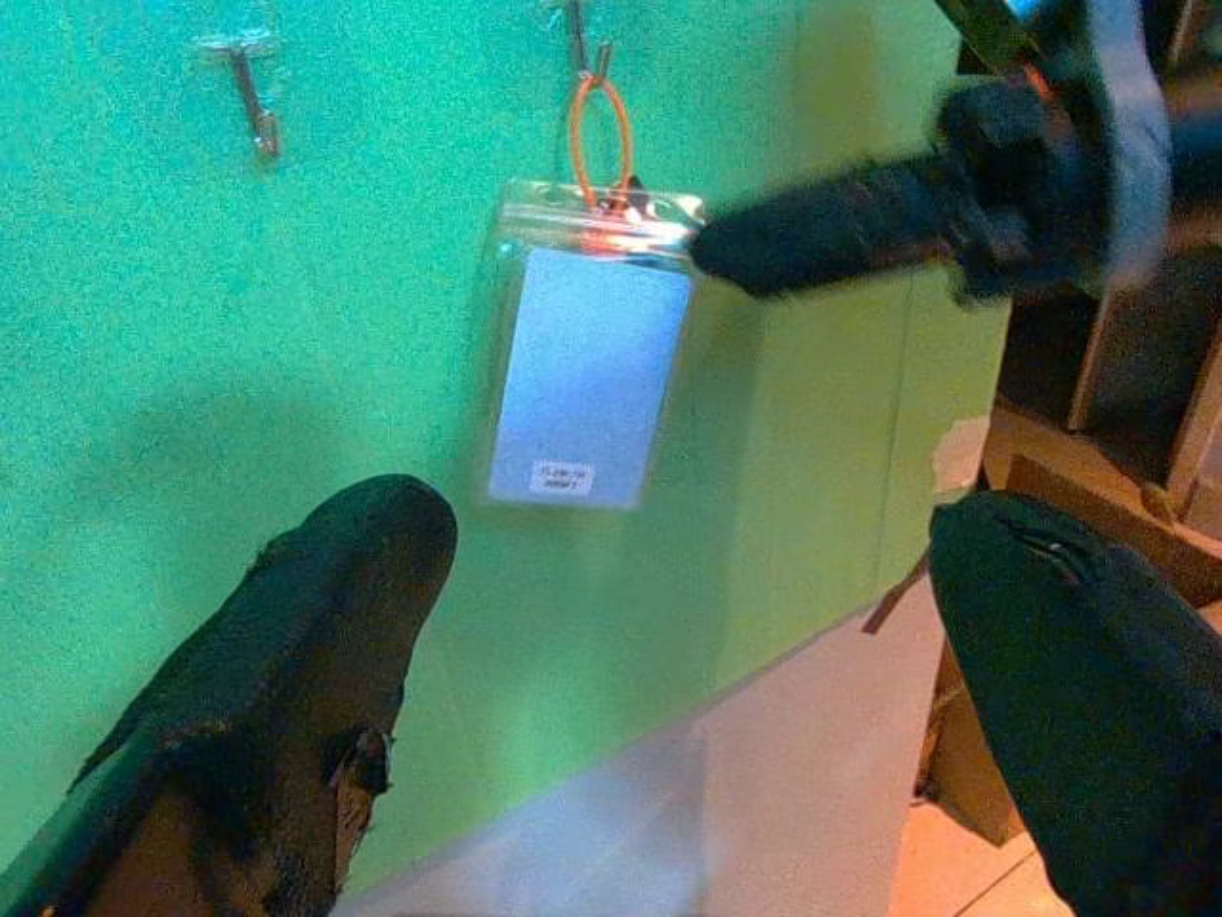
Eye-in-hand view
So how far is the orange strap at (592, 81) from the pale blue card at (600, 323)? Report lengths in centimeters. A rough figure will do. 7 centimeters.
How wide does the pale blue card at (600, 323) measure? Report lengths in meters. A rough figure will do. 0.05 meters.
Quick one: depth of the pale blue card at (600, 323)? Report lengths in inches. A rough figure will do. 9 inches.
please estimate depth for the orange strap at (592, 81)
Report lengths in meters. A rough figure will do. 0.23 meters.
